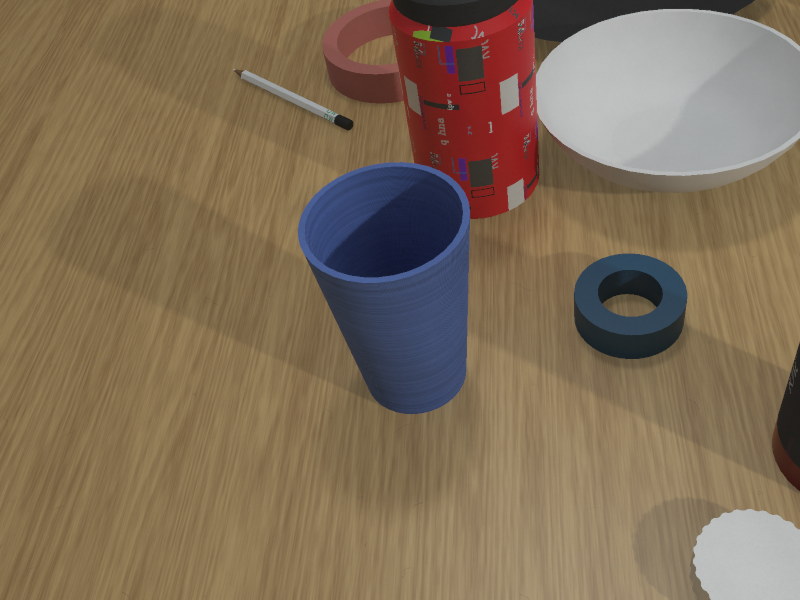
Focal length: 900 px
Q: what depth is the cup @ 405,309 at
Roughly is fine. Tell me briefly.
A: About 38 centimetres from the camera.
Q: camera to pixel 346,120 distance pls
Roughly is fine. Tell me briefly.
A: 60 centimetres or so.
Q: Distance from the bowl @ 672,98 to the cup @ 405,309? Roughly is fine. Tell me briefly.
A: Around 30 centimetres, point to point.
